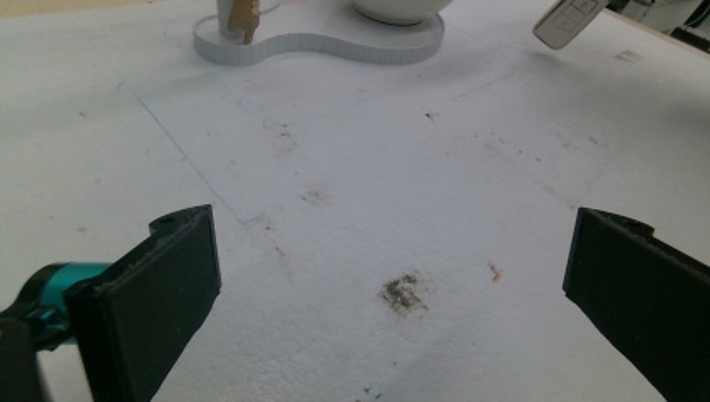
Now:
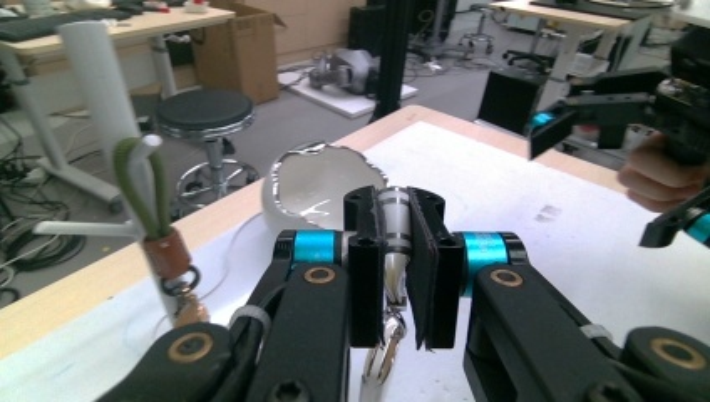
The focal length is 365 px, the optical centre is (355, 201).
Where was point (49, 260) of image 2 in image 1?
hidden
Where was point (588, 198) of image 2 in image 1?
[676, 57]
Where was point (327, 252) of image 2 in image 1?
moved
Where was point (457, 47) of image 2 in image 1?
out of view
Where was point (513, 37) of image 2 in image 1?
out of view
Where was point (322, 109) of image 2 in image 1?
out of view
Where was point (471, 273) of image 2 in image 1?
on the gripper
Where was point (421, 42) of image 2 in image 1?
out of view
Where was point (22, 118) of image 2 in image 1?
out of view
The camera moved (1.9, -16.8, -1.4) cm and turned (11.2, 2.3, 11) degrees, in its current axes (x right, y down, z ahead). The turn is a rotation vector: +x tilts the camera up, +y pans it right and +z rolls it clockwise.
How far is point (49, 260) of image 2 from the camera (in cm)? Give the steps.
Same point in image 1: hidden, so can't triangulate
Depth by eye ≈ 119.1 cm
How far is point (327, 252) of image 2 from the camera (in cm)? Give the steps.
Same point in image 1: it moved, so can't triangulate
Depth by eye ≈ 8.3 cm
